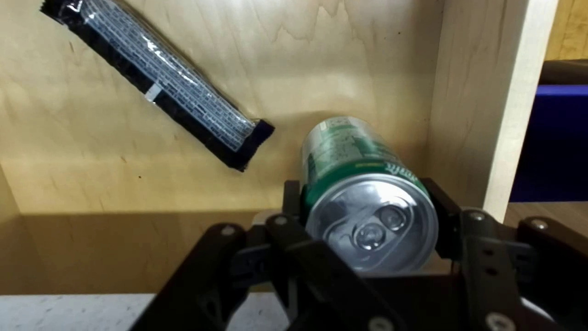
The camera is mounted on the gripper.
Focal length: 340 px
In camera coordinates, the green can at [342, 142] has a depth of 6.6 inches.
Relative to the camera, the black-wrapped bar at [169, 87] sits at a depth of 8.7 inches.
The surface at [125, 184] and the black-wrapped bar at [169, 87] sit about 4.0 inches from each other.
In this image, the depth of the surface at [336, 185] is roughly 5.3 inches.
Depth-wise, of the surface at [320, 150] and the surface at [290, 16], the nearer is the surface at [320, 150].
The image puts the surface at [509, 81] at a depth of 6.0 inches.
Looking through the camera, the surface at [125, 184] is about 10.8 inches away.
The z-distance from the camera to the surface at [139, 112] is 9.8 inches.
